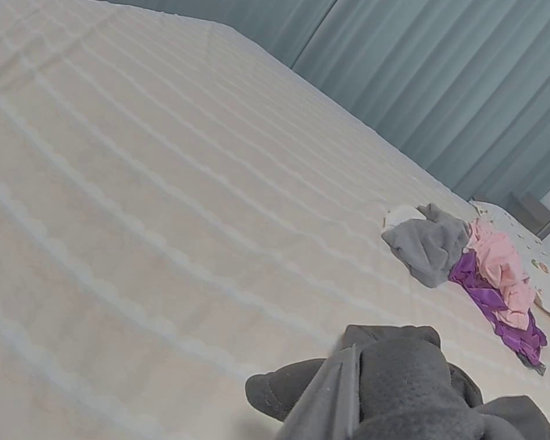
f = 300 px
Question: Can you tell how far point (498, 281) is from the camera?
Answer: 0.518 m.

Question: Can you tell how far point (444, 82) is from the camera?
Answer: 1.328 m.

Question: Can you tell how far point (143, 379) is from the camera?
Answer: 0.215 m.

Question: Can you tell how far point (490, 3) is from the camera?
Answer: 1.042 m.

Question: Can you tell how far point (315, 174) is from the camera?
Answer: 0.611 m.

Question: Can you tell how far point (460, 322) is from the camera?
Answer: 0.463 m.

